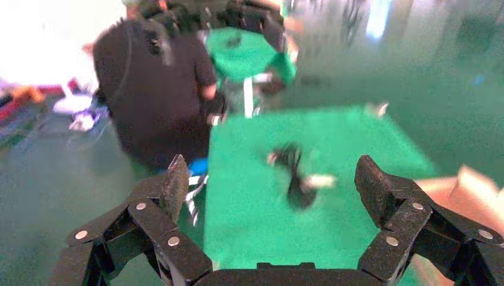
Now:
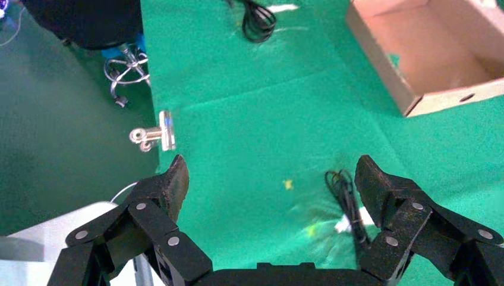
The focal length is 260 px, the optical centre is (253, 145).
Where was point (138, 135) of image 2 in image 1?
hidden
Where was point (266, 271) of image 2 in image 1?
on the gripper
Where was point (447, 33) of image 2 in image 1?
[468, 211]
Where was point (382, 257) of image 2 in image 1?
on the gripper
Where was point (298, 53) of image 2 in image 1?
[332, 210]
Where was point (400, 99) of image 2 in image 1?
[428, 275]
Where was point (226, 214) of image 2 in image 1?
out of view
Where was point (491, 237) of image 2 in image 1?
on the gripper
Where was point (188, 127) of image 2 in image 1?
hidden
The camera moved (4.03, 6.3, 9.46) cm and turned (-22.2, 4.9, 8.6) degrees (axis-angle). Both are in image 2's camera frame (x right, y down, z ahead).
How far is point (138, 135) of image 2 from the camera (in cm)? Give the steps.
Match in image 1: hidden, so can't triangulate
Estimated depth ≈ 40.8 cm
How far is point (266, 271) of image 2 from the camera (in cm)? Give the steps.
Match in image 1: it moves with the camera, so can't triangulate
Estimated depth ≈ 7.0 cm
